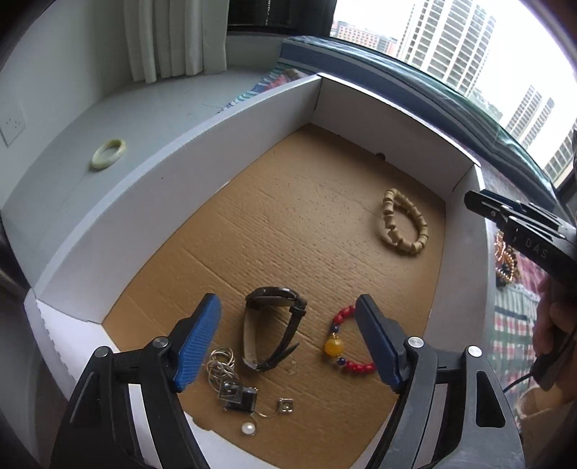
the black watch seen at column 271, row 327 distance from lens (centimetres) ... 18.9
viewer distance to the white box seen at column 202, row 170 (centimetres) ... 19.9
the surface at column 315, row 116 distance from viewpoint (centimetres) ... 34.8
